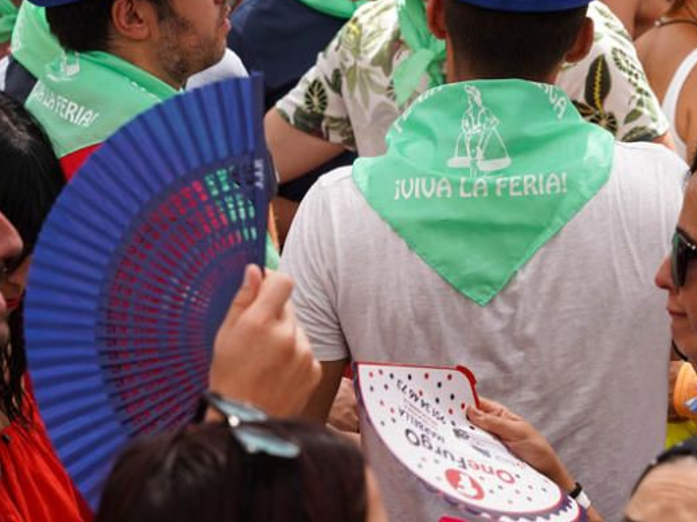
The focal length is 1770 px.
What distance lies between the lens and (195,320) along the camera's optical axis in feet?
6.35

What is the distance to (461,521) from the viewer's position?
216cm

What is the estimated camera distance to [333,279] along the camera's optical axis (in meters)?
2.49

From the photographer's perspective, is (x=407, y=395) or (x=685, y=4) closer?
(x=407, y=395)

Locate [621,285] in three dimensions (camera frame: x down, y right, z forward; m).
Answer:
(0.03, 0.38, 2.45)

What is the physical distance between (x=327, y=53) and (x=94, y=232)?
1.78 metres

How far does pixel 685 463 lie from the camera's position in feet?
5.92

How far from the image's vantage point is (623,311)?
8.06ft

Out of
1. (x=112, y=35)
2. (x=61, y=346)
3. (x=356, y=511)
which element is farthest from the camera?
(x=112, y=35)

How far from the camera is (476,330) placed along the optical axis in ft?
8.05

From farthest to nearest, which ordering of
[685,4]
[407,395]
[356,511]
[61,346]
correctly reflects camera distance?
[685,4] > [407,395] > [61,346] > [356,511]

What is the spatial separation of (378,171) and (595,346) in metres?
0.39

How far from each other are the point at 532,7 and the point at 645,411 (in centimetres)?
60

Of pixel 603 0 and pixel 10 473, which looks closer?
pixel 10 473

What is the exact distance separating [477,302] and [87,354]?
70 cm

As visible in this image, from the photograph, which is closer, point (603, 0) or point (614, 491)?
point (614, 491)

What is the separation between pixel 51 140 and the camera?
2.84m

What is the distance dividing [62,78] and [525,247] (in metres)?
0.99

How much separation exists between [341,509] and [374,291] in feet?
2.95

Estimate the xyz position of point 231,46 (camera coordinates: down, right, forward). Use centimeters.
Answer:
(-57, -31, 468)

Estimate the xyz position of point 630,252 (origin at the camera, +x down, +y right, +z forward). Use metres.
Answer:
(-0.01, 0.39, 2.46)

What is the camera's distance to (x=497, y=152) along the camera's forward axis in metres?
2.46

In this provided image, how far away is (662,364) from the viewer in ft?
8.29
